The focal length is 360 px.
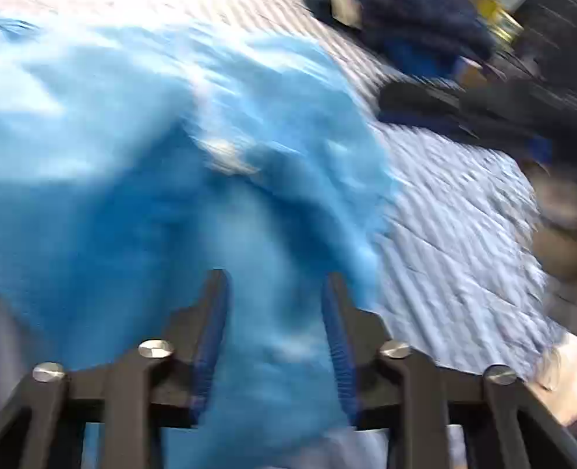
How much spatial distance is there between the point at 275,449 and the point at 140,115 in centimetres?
18.4

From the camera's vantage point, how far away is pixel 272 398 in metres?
0.142

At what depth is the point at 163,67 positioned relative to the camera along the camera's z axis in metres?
0.215

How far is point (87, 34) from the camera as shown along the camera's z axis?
0.201m

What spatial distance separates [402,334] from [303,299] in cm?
10.2

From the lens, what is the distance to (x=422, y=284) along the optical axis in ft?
0.886

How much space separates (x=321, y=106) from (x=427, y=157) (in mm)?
172

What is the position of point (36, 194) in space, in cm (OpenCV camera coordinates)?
(-11.6, -1.5, 13.6)

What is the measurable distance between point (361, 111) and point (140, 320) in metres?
0.236

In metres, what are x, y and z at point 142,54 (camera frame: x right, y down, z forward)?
(-0.101, -0.123, 0.213)

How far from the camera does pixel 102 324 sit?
135 mm

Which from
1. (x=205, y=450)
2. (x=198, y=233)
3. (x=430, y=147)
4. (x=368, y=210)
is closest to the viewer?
(x=205, y=450)

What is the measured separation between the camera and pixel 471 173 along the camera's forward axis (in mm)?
401

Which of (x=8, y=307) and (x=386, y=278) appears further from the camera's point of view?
(x=386, y=278)

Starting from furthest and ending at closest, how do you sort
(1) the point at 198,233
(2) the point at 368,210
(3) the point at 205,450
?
(2) the point at 368,210, (1) the point at 198,233, (3) the point at 205,450

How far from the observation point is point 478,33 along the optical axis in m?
0.450

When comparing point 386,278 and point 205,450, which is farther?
point 386,278

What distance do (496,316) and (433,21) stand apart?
39.6 cm

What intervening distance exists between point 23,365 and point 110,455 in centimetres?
12.4

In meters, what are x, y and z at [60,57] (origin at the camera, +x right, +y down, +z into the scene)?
(-0.149, -0.112, 0.180)

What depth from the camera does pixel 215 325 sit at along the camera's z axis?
0.309 ft

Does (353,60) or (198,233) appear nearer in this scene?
(198,233)

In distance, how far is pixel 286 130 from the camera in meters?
0.231
